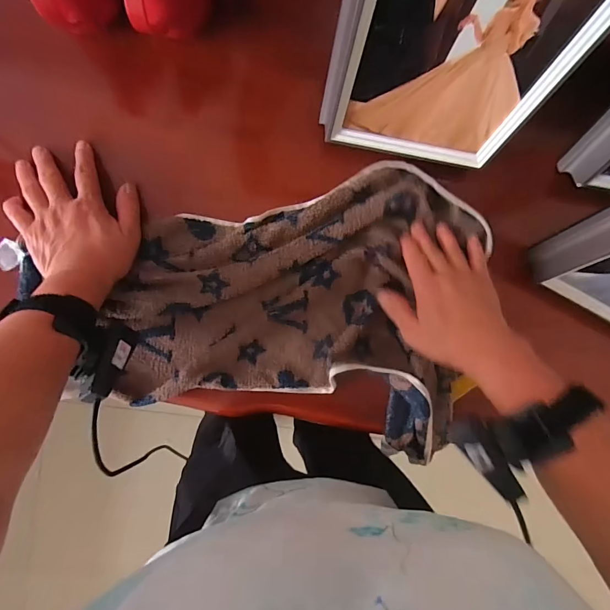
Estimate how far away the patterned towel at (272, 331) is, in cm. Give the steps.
Edges: (138, 252), (492, 252)
Actual size ≈ 35.8 cm
Size in pixels = 492 − 138 = 354 px
Focal length ≈ 370 px
Depth = focal length × actual size ÷ size in pixels = 370 × 35.8 ÷ 354 = 37.4 cm
